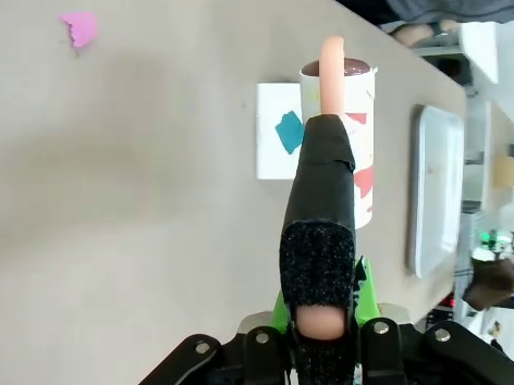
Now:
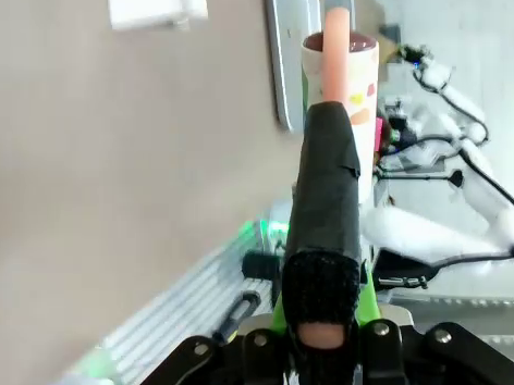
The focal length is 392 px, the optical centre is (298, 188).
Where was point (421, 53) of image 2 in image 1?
out of view
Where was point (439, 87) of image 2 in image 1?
out of view
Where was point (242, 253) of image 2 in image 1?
hidden
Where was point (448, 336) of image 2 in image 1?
on the gripper
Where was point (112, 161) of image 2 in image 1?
[235, 316]
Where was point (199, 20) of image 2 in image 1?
hidden
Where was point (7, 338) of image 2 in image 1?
out of view
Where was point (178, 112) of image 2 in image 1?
hidden
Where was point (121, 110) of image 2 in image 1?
[253, 265]
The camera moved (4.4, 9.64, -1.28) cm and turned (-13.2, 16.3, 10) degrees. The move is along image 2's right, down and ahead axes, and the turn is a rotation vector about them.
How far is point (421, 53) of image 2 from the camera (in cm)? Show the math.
In image 1: out of view, so can't triangulate
Depth by eye ≈ 218.3 cm
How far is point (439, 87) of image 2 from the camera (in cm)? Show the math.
In image 1: out of view, so can't triangulate
Depth by eye ≈ 207.9 cm
